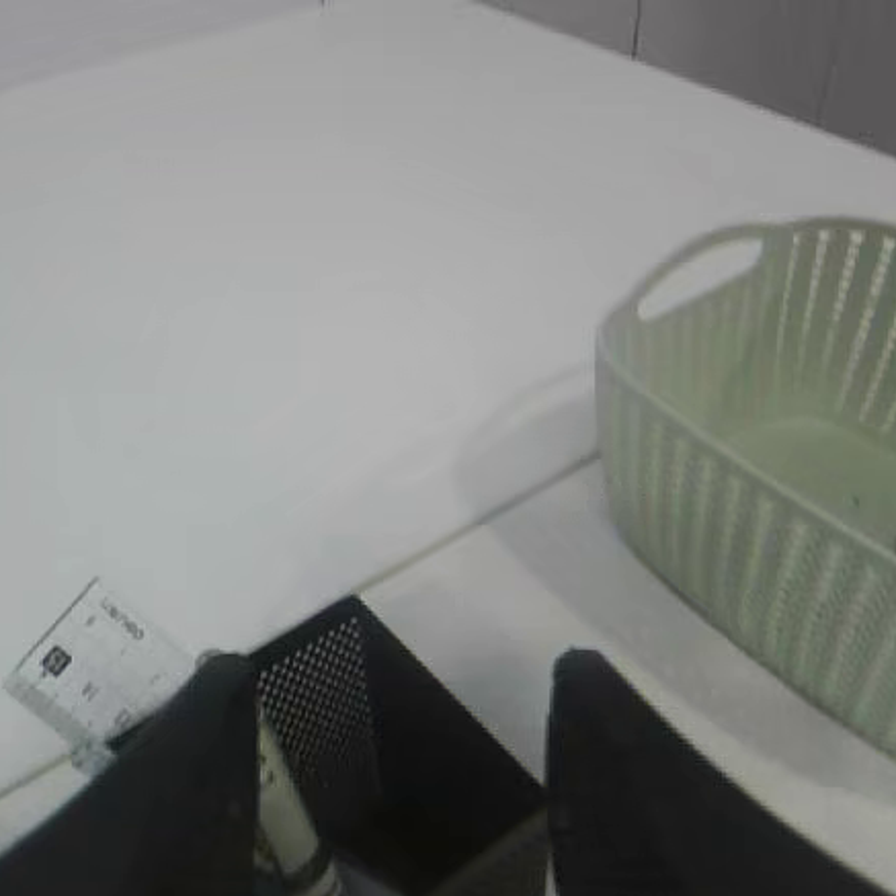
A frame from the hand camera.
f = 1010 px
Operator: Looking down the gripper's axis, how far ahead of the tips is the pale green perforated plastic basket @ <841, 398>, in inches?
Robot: 12.2
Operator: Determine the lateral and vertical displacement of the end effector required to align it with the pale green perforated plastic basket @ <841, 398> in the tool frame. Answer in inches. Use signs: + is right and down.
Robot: 7.4, 2.2
